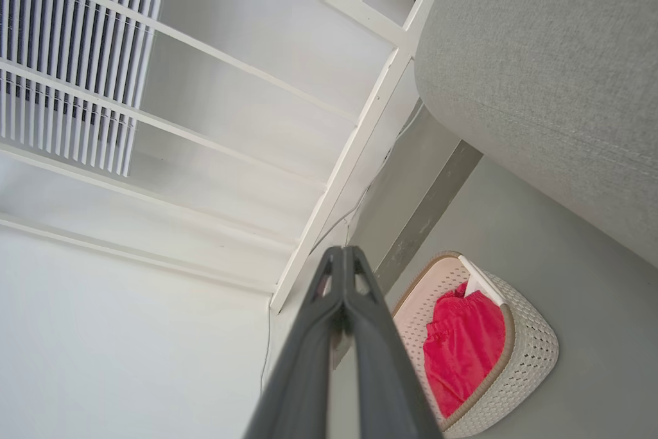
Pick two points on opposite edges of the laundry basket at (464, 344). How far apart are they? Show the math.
True size ≈ 23.6 cm
Edges: (410, 285), (518, 403)
Apparent size = √((518 − 410)² + (403 − 285)²) = 160 px
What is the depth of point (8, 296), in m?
0.77
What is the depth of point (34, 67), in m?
0.63
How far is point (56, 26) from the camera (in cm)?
59.8
